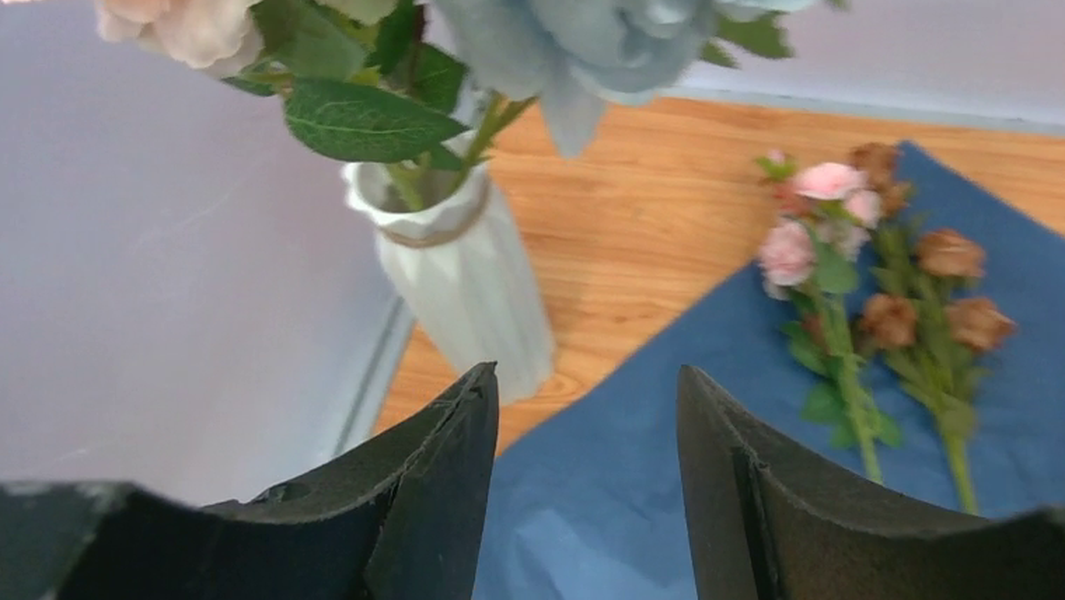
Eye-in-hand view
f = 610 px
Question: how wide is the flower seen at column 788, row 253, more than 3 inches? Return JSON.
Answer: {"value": false}

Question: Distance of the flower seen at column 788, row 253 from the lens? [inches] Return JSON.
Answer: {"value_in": 18.7}

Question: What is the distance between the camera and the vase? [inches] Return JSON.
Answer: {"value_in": 12.1}

